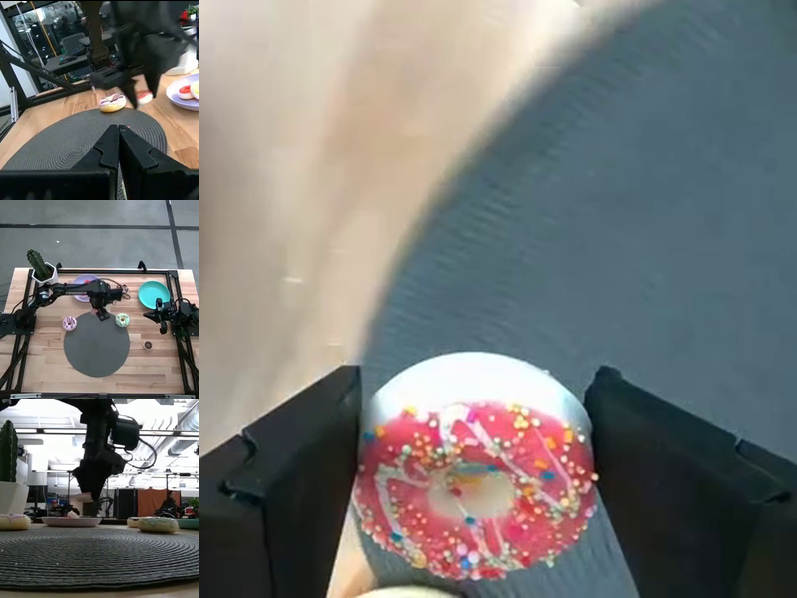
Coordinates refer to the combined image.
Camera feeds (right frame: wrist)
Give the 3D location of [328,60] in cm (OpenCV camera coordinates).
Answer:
(-4.6, -6.5, 14.2)

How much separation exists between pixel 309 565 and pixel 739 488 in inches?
2.22

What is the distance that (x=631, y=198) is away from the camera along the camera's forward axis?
16.5 centimetres

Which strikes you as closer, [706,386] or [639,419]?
[639,419]

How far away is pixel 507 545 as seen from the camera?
3.86 inches

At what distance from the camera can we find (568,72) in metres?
0.149

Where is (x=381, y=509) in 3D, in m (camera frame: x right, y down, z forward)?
(-0.022, 0.039, 0.097)

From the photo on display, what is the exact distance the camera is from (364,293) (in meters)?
0.170

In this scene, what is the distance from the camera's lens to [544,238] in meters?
0.167

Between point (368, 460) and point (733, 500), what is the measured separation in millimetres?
58

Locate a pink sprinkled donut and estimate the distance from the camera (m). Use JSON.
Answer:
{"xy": [473, 487], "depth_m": 0.094}

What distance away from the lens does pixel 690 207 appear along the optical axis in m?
0.168

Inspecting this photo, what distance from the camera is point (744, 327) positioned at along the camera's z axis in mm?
186

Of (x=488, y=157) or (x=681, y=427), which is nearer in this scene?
(x=681, y=427)

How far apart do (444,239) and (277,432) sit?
0.327 feet

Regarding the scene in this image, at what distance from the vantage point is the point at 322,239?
162 millimetres

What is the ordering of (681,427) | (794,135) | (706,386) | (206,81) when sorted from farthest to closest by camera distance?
(706,386) > (794,135) > (206,81) > (681,427)
